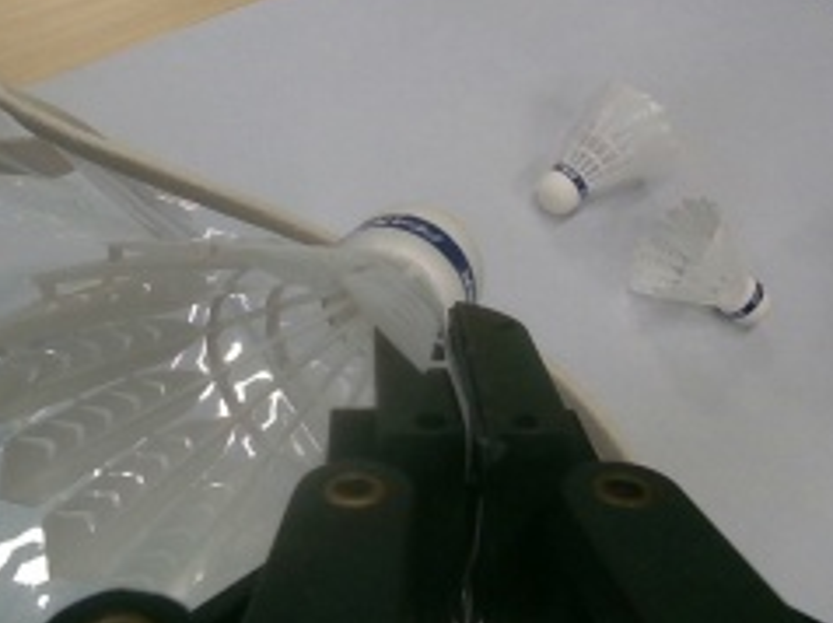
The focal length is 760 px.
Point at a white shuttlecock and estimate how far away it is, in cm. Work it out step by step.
Location: (691, 271)
Edges: (695, 302), (720, 218)
Apparent size = √((720 − 695)² + (302 − 218)²) = 88 px
Physical size ≈ 4.9 cm
Depth = focal length × physical size / apparent size = 760 × 4.9 / 88 = 42.3 cm
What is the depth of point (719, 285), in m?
0.420
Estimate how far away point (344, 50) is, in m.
0.448
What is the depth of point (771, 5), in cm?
56.3
